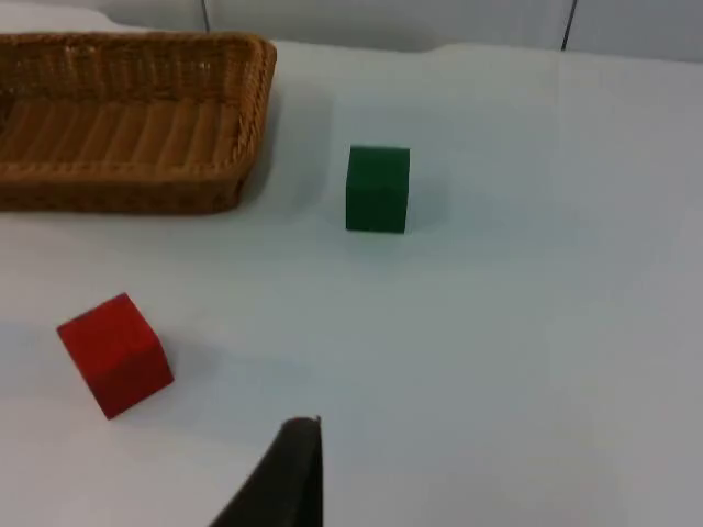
(1) Once the picture is rotated 180 degrees, which would have the larger top-origin y pixel value, the red cube at (111, 343) or the green block at (377, 176)?
Solution: the green block
(2) A crop window starts centred on the image; to move it farther from the red cube at (111, 343), should it slide left or right?
Solution: right
